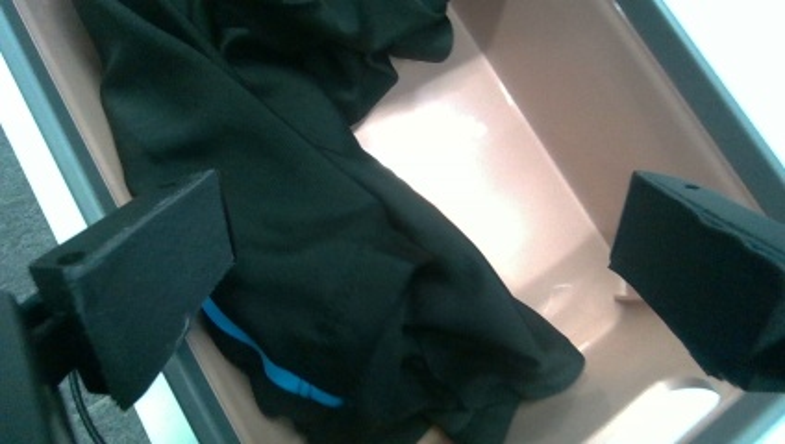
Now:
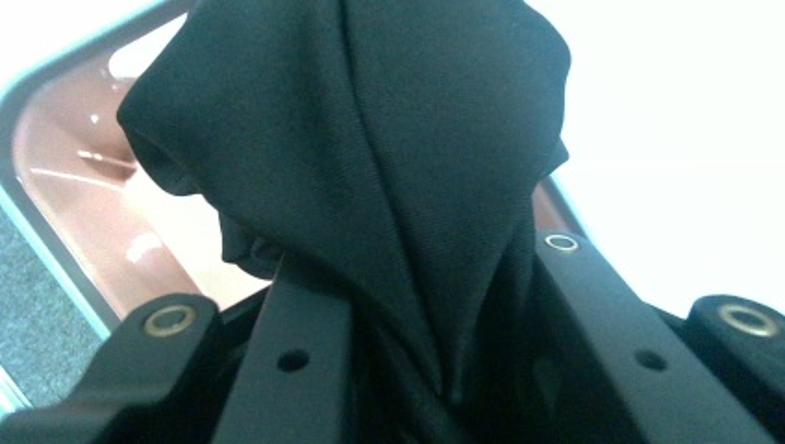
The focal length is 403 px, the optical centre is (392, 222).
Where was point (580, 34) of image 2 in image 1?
out of view
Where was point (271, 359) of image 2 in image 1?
on the gripper
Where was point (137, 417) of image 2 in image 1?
on the gripper
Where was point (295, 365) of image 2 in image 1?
on the gripper
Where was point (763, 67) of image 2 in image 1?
out of view
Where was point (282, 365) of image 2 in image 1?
on the gripper
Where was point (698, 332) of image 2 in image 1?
on the gripper
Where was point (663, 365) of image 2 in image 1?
on the gripper
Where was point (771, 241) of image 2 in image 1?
out of view
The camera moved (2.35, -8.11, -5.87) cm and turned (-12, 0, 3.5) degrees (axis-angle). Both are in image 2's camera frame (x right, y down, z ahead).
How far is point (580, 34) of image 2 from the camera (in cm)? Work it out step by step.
Same point in image 1: out of view, so can't triangulate
Estimated depth ~ 28.2 cm
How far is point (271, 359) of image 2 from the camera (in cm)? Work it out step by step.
Same point in image 1: it moves with the camera, so can't triangulate
Estimated depth ~ 5.5 cm
